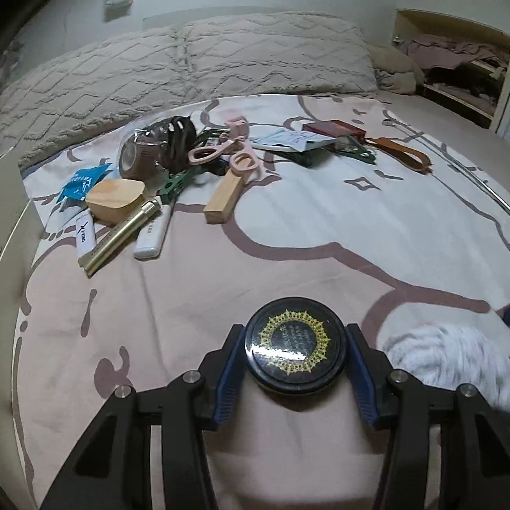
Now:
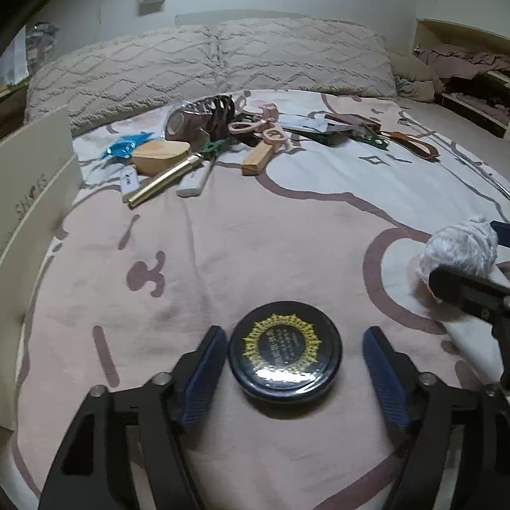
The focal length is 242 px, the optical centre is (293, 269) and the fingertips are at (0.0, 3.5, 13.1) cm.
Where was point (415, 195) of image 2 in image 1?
[412, 233]
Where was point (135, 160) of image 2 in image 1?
[89, 205]
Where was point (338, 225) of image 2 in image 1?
[324, 299]
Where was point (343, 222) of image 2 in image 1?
[330, 293]
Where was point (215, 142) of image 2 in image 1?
[174, 178]
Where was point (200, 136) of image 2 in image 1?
[157, 171]
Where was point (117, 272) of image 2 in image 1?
[84, 371]
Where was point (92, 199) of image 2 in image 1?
[51, 256]
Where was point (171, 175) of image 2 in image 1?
[125, 231]
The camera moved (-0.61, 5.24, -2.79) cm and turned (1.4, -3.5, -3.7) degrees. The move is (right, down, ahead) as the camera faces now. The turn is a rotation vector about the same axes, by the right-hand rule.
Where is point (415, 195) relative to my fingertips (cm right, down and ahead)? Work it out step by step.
Same point in image 1: (412, 233)
Lens distortion: too large to triangulate
Depth by eye ≈ 20.9 cm
Right of the camera ≈ 12.1 cm
Down from the camera ≈ -7.3 cm
From the fingertips = (right, down, depth) - fingertips = (12.1, -7.3, 20.9) - (0.0, 3.5, 13.1) = (12.1, -10.8, 7.8) cm
Is that point where the fingertips would close? no
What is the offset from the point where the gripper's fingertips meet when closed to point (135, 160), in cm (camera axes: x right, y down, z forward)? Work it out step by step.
Same point in image 1: (89, 205)
Lens distortion: too large to triangulate
Depth by eye ≈ 21.0 cm
Right of the camera ≈ -17.8 cm
Down from the camera ≈ -12.4 cm
From the fingertips = (right, down, depth) - fingertips = (-17.8, -12.4, 21.0) - (0.0, 3.5, 13.1) = (-17.8, -15.9, 7.9) cm
Is that point where the fingertips would close? no
